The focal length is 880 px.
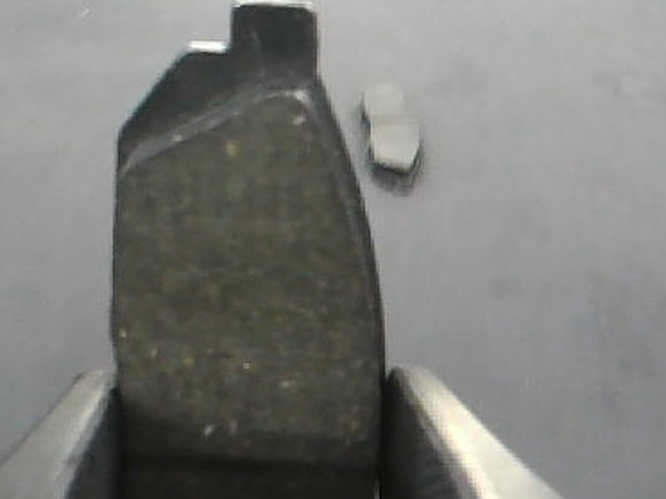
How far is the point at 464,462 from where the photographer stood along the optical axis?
9.5 centimetres

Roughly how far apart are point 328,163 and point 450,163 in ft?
1.433

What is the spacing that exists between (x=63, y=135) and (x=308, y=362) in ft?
1.566

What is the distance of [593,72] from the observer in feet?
2.142

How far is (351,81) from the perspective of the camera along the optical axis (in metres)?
0.633

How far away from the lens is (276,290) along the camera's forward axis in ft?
0.433

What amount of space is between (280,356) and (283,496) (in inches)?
0.86

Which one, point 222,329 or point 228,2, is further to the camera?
point 228,2

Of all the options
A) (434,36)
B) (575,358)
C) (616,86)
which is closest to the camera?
(575,358)

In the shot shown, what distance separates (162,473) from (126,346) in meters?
0.020

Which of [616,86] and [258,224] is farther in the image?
[616,86]

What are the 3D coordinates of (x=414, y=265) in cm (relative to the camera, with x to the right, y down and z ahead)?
(4.3, 0.9, 48.4)

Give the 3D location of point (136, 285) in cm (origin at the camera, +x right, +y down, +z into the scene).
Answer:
(-2.9, 0.5, 13.1)

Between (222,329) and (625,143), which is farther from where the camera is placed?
(625,143)

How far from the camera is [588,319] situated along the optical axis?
0.460 m

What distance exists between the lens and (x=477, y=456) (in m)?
0.097

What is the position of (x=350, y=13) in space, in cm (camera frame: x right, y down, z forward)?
(1.4, -19.3, 72.0)

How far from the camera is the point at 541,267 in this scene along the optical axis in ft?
1.601

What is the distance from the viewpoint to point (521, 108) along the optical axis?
0.611 metres

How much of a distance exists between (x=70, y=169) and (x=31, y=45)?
0.586 ft

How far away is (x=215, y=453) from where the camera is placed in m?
0.135

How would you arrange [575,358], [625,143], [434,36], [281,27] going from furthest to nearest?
[434,36] > [625,143] > [575,358] > [281,27]

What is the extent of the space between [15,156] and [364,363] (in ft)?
1.543
